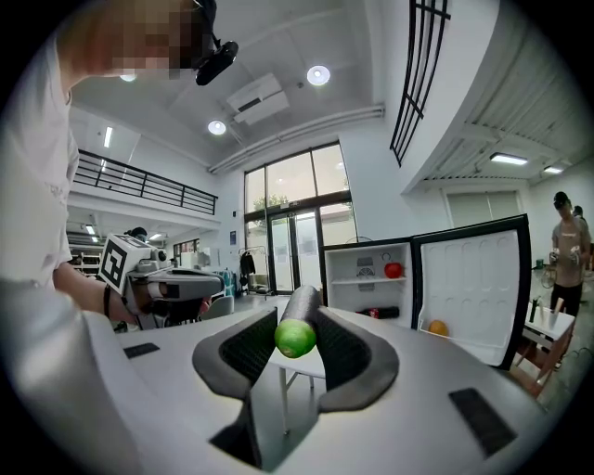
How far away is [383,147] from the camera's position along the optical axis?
2.973 m

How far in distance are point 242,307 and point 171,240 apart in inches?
204.03

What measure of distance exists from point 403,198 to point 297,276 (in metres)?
3.393

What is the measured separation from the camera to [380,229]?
2922 millimetres

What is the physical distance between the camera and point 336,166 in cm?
371.6

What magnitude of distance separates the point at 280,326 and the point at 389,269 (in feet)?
2.141

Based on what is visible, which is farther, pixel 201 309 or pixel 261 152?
pixel 261 152

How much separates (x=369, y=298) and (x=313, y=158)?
14.187ft

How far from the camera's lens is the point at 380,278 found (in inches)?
23.68

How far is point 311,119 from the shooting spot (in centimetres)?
352.9

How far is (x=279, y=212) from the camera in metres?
4.285

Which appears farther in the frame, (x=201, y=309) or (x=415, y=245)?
(x=415, y=245)

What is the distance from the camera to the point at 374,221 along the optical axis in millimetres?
2997

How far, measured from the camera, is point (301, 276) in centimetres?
390.1

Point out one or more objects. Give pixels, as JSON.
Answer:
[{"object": "person", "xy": [564, 255]}]

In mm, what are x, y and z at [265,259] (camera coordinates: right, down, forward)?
(-989, 689, 4237)

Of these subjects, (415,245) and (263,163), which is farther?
(263,163)

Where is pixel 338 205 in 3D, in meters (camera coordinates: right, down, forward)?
(1.080, -0.846, 3.634)
